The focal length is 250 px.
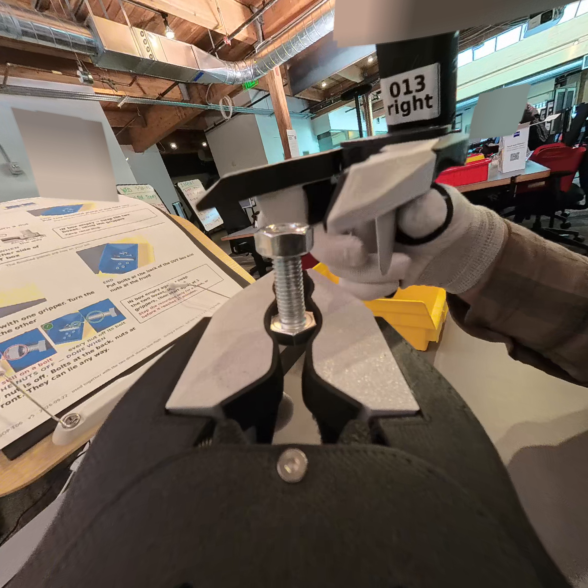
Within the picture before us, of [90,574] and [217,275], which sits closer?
[90,574]

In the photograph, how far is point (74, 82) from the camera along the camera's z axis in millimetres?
3363

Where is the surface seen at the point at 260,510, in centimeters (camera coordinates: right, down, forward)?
(-0.6, 3.8, 4.3)

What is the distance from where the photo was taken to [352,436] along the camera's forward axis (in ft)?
0.19

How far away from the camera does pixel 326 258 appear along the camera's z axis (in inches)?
7.35

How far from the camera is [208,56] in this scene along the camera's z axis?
3278 mm

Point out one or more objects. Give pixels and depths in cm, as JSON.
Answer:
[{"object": "silver nut", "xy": [292, 327], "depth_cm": 8.7}, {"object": "yellow bin", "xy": [413, 313], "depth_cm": 37.6}, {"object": "shiny silver bolt", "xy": [288, 280], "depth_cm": 8.0}]

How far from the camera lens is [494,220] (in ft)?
0.66

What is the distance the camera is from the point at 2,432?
0.19 meters

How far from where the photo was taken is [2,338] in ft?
0.74

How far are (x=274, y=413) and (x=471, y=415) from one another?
1.124 feet

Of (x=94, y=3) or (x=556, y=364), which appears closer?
(x=556, y=364)

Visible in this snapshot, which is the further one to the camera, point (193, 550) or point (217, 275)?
point (217, 275)

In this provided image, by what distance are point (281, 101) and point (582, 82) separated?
5149 mm

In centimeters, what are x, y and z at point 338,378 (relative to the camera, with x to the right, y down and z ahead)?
(1.3, 2.4, 7.0)

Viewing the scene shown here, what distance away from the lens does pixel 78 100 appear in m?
3.48

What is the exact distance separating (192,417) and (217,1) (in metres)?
4.91

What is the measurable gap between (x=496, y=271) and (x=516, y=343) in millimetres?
90
